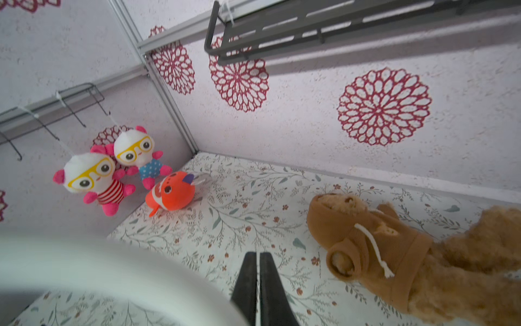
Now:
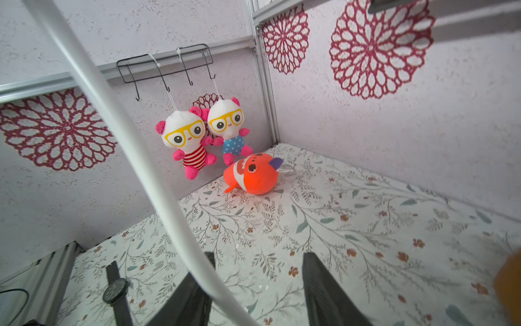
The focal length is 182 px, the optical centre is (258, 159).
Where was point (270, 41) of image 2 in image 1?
[162, 67]
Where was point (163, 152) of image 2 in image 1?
[71, 199]
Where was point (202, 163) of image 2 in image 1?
[120, 196]
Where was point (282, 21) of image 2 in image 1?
[166, 51]
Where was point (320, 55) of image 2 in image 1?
[205, 80]
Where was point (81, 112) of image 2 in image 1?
out of view
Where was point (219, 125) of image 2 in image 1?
[128, 157]
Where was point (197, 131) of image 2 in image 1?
[105, 169]
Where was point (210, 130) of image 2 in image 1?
[121, 163]
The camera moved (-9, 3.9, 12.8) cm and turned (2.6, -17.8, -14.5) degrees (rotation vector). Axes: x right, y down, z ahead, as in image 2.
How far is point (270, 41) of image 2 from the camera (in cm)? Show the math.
Match in image 1: (162, 67)
Lens distortion: small, but non-square pixels can throw off triangulation
Estimated depth: about 62.5 cm
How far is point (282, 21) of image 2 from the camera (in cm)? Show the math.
Match in image 1: (166, 51)
Lens distortion: small, but non-square pixels can throw off triangulation
Estimated depth: about 55.4 cm
